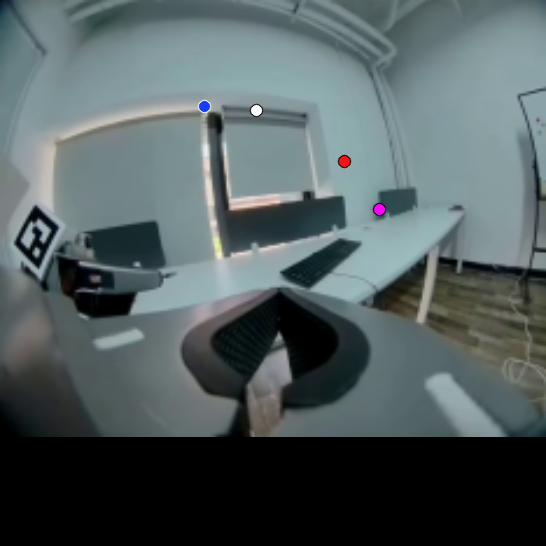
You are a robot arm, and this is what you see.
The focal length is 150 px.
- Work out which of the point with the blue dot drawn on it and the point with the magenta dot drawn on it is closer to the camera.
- The point with the blue dot drawn on it is nearer the lens.
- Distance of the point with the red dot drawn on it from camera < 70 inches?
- Yes
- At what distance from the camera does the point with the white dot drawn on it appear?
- Around 40.2 inches.
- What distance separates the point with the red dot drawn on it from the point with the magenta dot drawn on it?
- That's roughly 20.0 inches.
